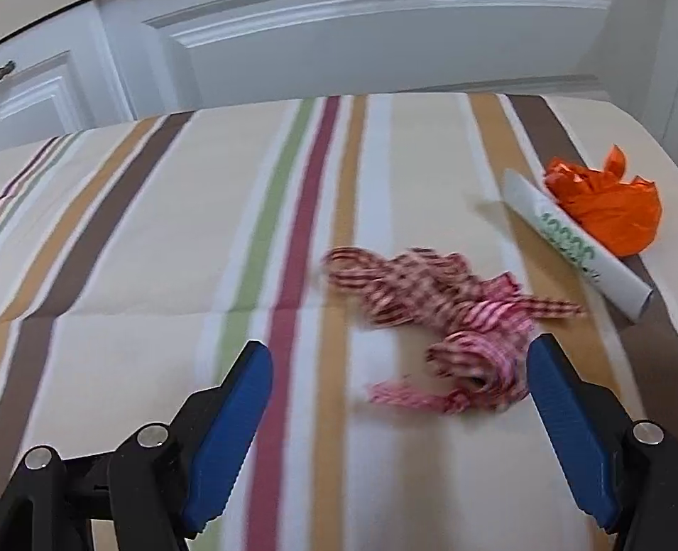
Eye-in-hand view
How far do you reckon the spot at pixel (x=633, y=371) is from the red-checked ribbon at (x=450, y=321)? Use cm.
7.7 centimetres
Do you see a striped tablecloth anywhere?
yep
